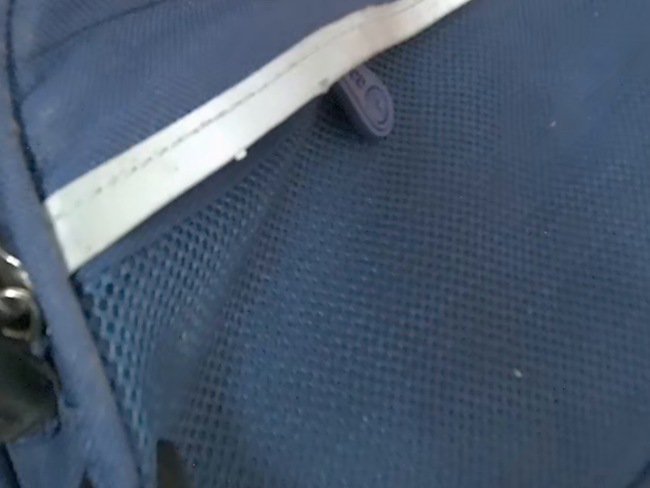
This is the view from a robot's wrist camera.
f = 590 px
| the surface at column 378, row 294 distance from viewpoint | 13.0 cm. |
| the surface at column 569, row 136 distance from viewpoint | 17.3 cm. |
| the surface at column 610, row 208 distance from viewpoint | 17.0 cm. |
| the surface at column 459, row 324 distance from viewpoint | 13.7 cm. |
| the surface at column 546, row 192 distance from viewpoint | 16.3 cm. |
| the surface at column 538, row 113 distance from viewpoint | 17.1 cm. |
| the surface at column 246, row 452 depth estimate | 10.6 cm. |
| measured distance the surface at column 569, row 136 to the surface at column 246, row 452 | 11.4 cm. |
